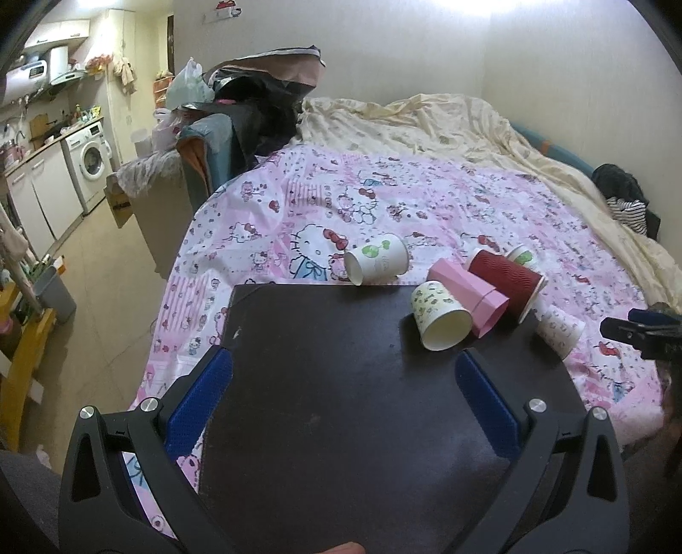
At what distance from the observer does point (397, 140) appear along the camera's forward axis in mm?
1046

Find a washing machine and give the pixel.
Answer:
(92, 162)

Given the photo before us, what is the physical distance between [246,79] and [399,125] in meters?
0.81

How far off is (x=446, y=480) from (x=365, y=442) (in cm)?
9.8

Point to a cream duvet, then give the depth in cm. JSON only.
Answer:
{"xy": [448, 124], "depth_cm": 121.8}

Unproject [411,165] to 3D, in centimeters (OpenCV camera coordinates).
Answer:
(23.1, -36.1, 80.1)

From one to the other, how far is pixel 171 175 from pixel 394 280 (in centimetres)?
66.3

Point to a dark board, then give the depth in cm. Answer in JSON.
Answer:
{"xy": [341, 362], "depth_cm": 29.3}

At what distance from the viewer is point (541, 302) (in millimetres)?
378

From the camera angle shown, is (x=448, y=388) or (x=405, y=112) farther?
(x=405, y=112)

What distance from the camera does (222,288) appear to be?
0.36 m

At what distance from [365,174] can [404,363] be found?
1.832ft

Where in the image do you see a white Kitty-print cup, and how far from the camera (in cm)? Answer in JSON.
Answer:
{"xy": [559, 330], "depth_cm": 28.4}

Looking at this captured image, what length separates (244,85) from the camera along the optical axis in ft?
2.81

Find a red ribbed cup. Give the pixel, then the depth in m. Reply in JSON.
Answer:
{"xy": [507, 281], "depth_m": 0.336}

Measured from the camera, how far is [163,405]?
0.208 feet

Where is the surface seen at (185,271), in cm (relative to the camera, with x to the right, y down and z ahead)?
(-26.0, -0.4, 38.0)

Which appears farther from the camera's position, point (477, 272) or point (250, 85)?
point (250, 85)

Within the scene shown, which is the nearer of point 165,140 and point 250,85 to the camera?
point 165,140

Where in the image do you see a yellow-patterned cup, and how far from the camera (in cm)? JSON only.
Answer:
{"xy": [441, 315], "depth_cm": 27.8}

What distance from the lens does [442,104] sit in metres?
1.23

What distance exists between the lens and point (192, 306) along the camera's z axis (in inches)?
13.35

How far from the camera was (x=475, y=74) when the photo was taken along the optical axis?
1.25m
